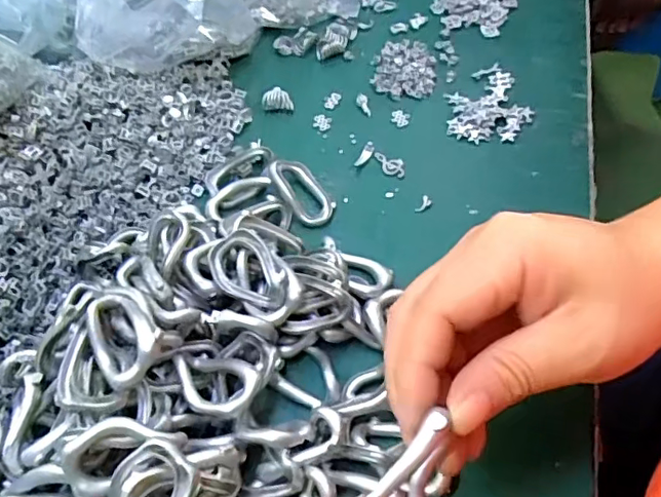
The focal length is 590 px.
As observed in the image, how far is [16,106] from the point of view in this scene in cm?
35.5

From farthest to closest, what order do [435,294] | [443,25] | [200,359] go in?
[443,25] → [200,359] → [435,294]

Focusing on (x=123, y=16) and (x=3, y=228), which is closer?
(x=3, y=228)

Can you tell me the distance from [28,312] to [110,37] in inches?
7.48

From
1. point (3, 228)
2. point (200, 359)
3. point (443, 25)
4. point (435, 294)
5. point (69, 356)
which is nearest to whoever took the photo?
point (435, 294)

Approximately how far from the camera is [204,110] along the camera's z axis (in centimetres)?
39.7

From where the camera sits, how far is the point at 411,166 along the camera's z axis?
14.12 inches

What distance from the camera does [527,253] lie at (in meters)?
0.196

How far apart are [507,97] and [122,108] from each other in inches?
9.79

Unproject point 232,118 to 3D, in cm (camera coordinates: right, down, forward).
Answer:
(-6.6, -8.8, 39.6)

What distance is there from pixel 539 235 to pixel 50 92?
0.316 metres

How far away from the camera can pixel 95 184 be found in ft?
1.174

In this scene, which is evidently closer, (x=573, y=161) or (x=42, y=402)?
(x=42, y=402)

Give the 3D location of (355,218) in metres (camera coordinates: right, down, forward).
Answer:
(0.015, -0.018, 0.345)

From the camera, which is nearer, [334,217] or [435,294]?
[435,294]

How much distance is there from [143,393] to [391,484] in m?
0.125

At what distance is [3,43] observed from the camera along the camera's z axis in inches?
14.07

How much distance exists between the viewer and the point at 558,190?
0.338m

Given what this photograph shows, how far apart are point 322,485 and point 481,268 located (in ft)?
0.379

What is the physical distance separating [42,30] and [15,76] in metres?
0.049

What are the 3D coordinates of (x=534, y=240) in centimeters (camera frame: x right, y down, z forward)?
(6.9, -0.3, 19.8)

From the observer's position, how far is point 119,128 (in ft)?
1.237

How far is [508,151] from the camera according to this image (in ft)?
1.174
